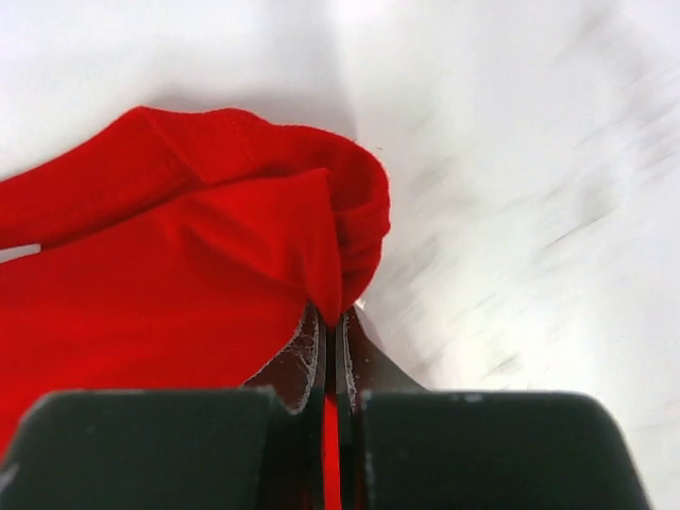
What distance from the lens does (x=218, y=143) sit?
0.139 metres

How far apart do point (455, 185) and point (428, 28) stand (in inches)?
2.22

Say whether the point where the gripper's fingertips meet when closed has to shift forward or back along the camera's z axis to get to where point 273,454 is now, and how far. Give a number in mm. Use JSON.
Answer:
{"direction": "back", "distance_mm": 108}

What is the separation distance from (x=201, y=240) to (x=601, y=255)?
16.7 cm

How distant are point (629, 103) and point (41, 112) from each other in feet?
0.699

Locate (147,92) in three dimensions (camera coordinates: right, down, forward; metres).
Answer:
(-0.063, -0.054, 0.137)

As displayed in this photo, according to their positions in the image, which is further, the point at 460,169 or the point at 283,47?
the point at 460,169

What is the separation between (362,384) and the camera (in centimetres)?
8.0

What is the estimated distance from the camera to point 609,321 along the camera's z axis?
190 mm

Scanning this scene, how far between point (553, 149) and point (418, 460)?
6.43 inches

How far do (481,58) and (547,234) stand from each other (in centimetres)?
7.6

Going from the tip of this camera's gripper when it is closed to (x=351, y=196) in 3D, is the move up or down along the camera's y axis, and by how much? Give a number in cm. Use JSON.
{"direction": "up", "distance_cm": 4.2}

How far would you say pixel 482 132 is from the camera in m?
0.156

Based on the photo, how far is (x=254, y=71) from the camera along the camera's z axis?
13.9 centimetres

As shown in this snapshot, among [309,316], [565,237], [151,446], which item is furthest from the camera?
[565,237]

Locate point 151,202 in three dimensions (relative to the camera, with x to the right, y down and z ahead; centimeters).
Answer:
(-6.6, -1.9, 14.5)

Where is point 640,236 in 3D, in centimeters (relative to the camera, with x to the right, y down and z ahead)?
(13.2, -0.9, 17.9)

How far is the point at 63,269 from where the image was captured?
14.4 centimetres

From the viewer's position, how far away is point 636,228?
0.584 feet

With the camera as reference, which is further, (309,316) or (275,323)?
(275,323)

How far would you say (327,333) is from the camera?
11.4 centimetres

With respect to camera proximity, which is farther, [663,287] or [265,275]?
[663,287]

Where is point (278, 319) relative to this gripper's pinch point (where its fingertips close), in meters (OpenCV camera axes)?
(-0.020, 0.003, 0.005)

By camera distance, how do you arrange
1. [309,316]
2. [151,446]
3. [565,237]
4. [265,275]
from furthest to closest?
[565,237], [265,275], [309,316], [151,446]

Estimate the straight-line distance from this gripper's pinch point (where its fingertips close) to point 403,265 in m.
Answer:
0.038

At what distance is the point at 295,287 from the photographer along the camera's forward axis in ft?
0.494

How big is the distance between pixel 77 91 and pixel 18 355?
0.096 m
